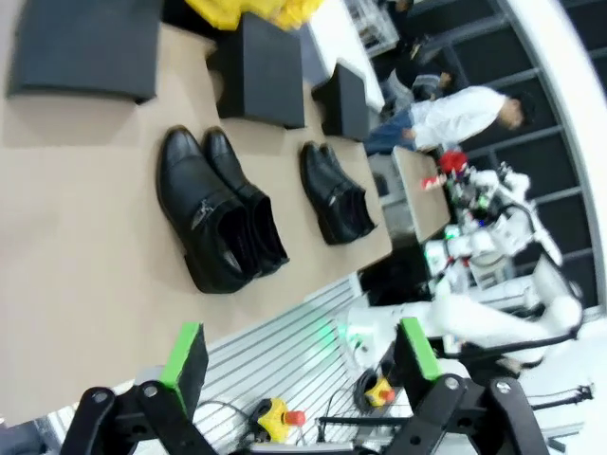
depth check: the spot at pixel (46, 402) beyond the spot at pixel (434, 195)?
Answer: No.
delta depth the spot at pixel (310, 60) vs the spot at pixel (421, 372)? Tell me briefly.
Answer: Approximately 1004 mm.
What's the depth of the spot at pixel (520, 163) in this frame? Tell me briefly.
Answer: Somewhere near 3650 mm.
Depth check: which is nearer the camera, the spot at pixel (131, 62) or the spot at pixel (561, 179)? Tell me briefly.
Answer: Closer: the spot at pixel (131, 62)
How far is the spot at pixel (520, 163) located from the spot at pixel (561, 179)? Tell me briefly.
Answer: My estimate is 591 mm.
